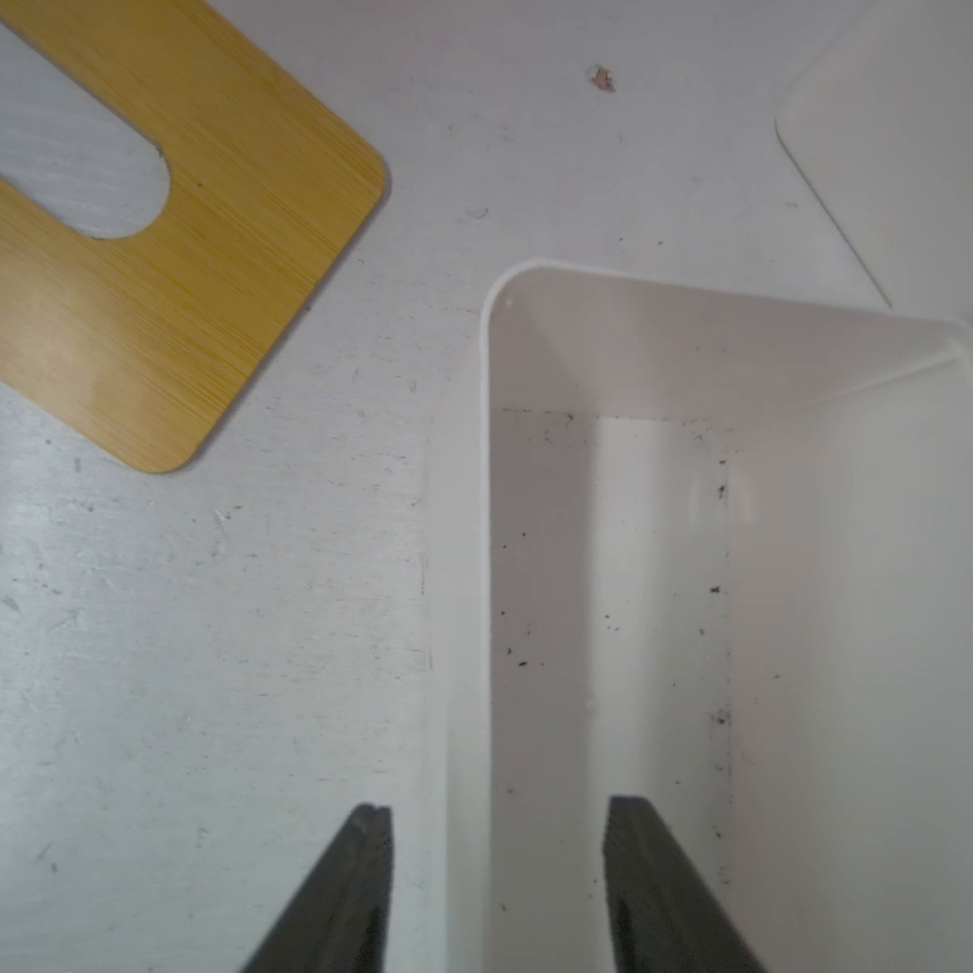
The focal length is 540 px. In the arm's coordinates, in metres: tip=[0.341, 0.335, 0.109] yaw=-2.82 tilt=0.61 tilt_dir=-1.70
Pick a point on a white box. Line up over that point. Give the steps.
White box: at (715, 545)
Going straight down, the gripper lands at: (382, 685)
Offset right in the image ≈ 0.130 m
Offset up in the image ≈ 0.047 m
Image right, in the arm's axes = (cos(yaw), sin(yaw)) = (cos(-2.82), sin(-2.82)) = (-0.949, -0.316)
Image up, in the arm's axes = (-sin(yaw), cos(yaw)) = (0.316, -0.949)
Move = offset right × image right + offset up × image up = 0.130 × (-0.949, -0.316) + 0.047 × (0.316, -0.949) = (-0.109, -0.086) m
New position = tip + move = (0.341, 0.335) + (-0.109, -0.086) = (0.232, 0.249) m
Length of the move = √((-0.109)² + (-0.086)²) = 0.139 m
Lined up before the move (within 0.02 m)? 0.139 ≥ 0.02, so no
